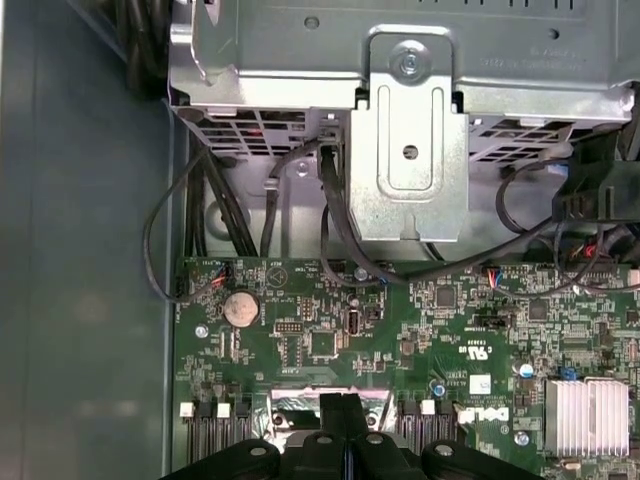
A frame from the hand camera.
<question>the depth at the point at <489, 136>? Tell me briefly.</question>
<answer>19.3 cm.</answer>
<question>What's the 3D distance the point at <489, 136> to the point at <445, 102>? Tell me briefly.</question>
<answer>Looks like 4.7 cm.</answer>
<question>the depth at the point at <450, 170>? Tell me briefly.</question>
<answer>15.8 cm from the camera.</answer>
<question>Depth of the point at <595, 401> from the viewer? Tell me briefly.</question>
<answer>Around 23.3 cm.</answer>
